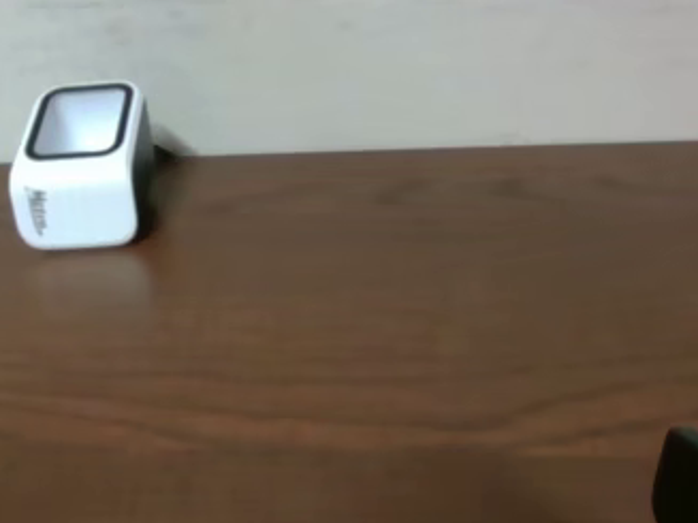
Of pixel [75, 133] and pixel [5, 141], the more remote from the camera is pixel [5, 141].
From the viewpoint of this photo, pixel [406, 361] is 0.372 m away.
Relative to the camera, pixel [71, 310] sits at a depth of 0.421 m.
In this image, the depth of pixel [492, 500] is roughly 0.295 m.
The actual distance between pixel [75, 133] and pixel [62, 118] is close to 0.022 m.
